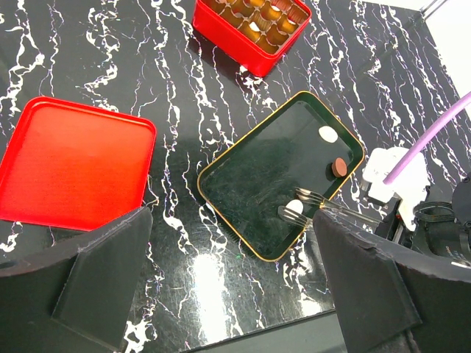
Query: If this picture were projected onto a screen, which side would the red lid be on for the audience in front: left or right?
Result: Left.
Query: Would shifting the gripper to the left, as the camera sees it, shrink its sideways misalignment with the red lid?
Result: Yes.
